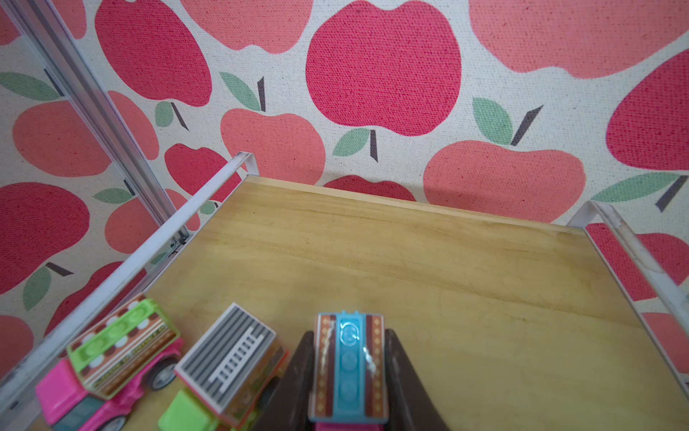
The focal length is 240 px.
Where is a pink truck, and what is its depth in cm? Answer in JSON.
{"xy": [125, 353], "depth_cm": 9.7}
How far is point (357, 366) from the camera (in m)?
0.08
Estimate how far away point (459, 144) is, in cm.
31.4
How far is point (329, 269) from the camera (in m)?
0.16
